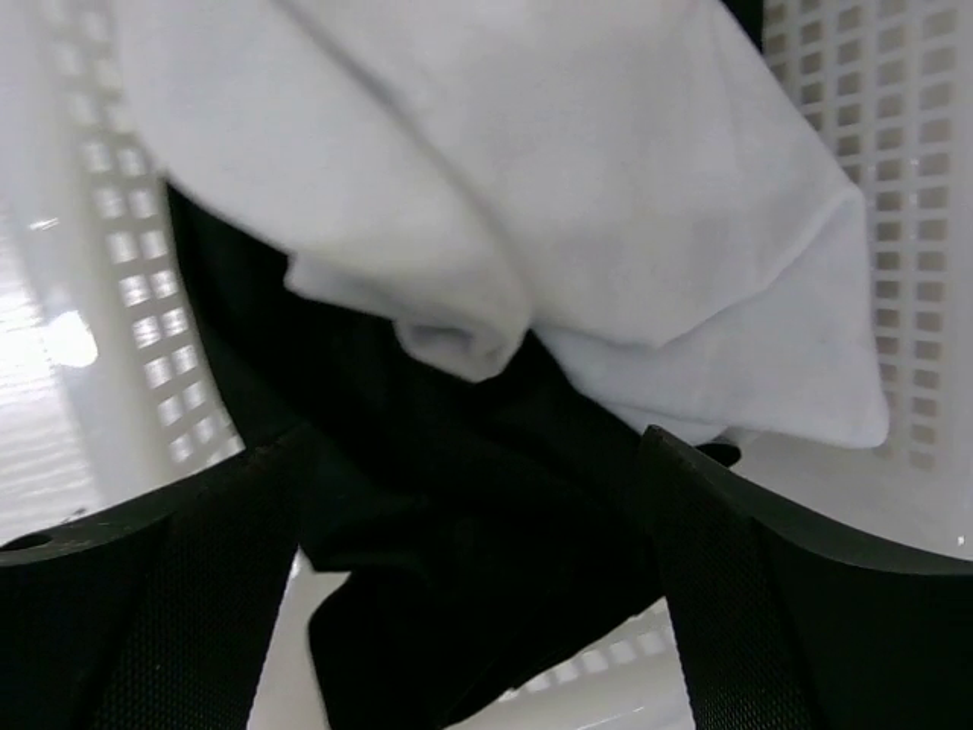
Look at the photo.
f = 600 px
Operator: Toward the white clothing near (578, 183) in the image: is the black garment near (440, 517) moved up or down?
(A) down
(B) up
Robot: (B)
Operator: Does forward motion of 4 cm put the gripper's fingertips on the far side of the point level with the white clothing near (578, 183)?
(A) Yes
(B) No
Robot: (B)
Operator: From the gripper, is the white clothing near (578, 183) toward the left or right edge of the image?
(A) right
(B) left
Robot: (A)
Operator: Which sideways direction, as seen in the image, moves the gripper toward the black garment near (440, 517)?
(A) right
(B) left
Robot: (B)
